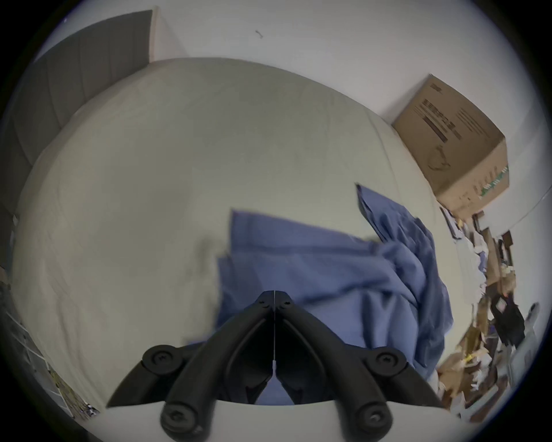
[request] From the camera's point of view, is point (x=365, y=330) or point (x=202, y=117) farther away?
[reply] point (x=202, y=117)
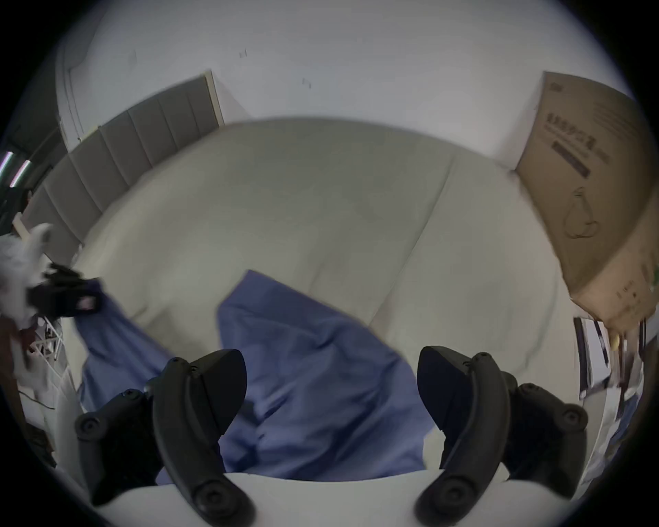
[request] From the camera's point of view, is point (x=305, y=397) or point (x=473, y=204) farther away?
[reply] point (x=473, y=204)
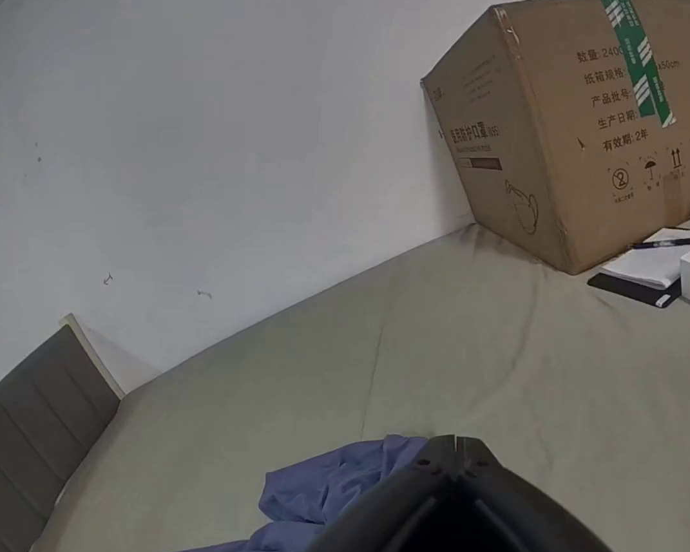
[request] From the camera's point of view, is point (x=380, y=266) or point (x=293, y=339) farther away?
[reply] point (x=380, y=266)
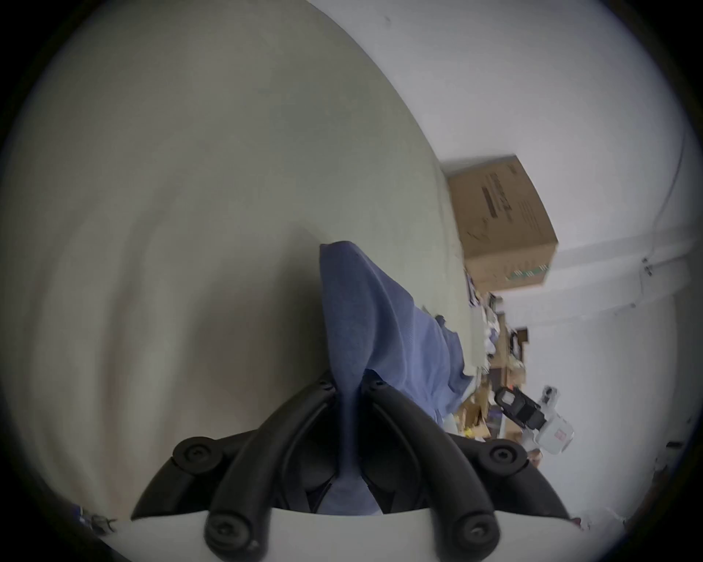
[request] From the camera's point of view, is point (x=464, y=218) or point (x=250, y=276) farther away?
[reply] point (x=464, y=218)
